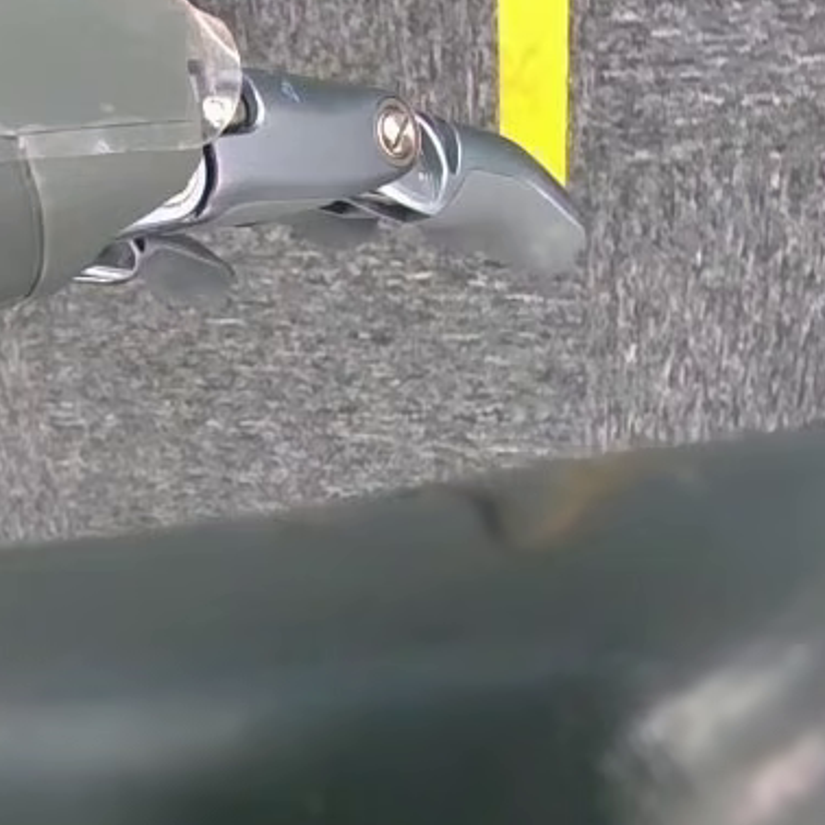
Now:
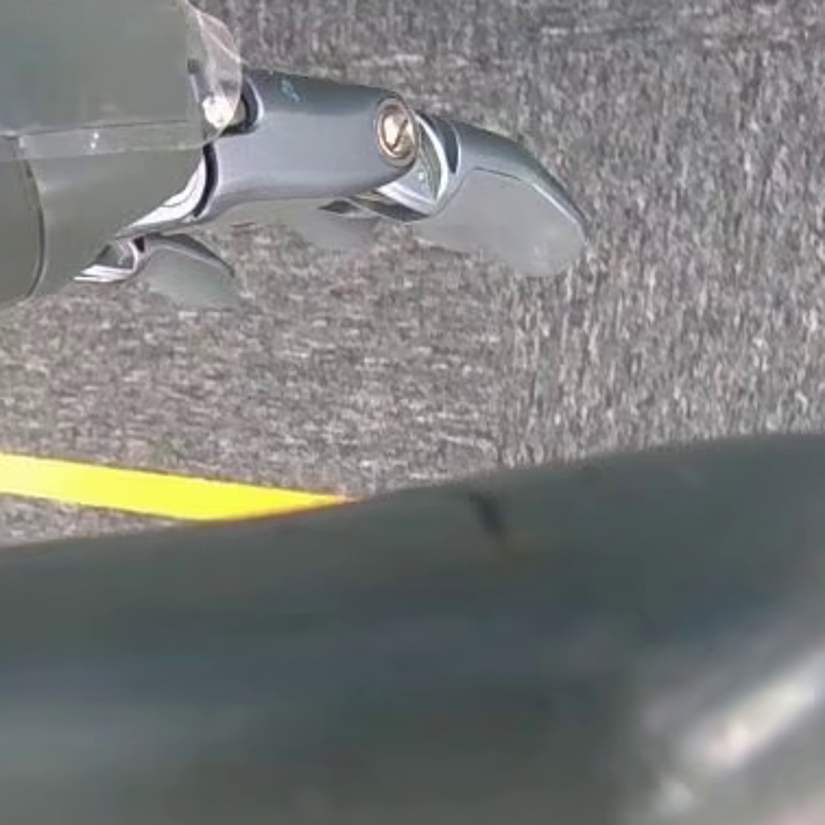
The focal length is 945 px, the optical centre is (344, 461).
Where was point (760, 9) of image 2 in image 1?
out of view
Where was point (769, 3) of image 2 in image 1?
out of view
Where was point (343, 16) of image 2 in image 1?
out of view
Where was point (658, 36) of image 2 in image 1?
out of view
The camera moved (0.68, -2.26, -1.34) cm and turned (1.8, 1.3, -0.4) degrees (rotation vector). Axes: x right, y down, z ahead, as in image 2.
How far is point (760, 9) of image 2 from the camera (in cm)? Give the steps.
In image 1: out of view, so can't triangulate
Estimated depth ≈ 26.1 cm
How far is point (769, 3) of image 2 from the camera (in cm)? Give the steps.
In image 1: out of view, so can't triangulate
Estimated depth ≈ 26.0 cm
